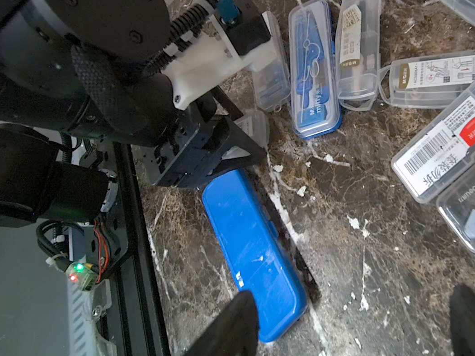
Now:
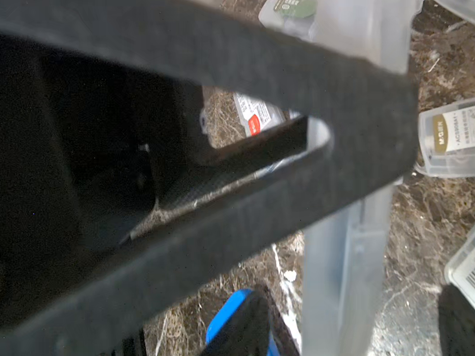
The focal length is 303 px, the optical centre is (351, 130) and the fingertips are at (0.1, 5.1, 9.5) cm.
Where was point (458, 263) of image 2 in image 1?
[400, 156]
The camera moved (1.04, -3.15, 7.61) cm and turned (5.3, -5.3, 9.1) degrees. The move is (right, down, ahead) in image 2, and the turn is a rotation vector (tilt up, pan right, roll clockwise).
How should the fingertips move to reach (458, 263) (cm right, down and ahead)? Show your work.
Match in image 1: (400, 156)
Lens distortion: small
With the camera's turn undone = (400, 156) rotated by (-5.3, 5.3, -9.1) degrees = (436, 175)
Disparity in y = 175 - 263 = -88 px
Pixels from centre = 175 - 130 = 45 px
Depth = (focal length × move down - pixels from centre × move ahead) / disparity = (303 × (-3.15) - 45 × 7.61) / (-88) = (-954.45 - 342.45) / (-88) = -1296.9 / (-88) = 14.7 cm
Right of the camera ≈ 5.2 cm
Down from the camera ≈ 6.0 cm
From the fingertips = (right, down, depth) - fingertips = (5.2, 6.0, 14.7) - (0.1, 5.1, 9.5) = (5.1, 0.9, 5.2) cm
Between the fingers? no
